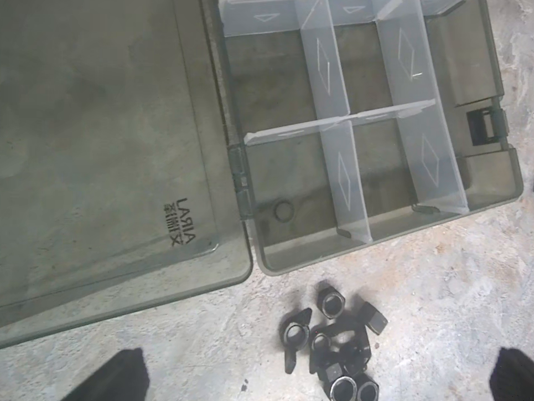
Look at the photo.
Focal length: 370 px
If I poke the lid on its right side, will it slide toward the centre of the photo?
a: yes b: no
b: no

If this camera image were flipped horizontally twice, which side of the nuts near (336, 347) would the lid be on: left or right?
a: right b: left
b: left

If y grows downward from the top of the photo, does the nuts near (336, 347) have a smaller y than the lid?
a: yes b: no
b: no

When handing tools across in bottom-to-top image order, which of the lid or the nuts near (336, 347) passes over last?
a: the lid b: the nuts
a: the lid

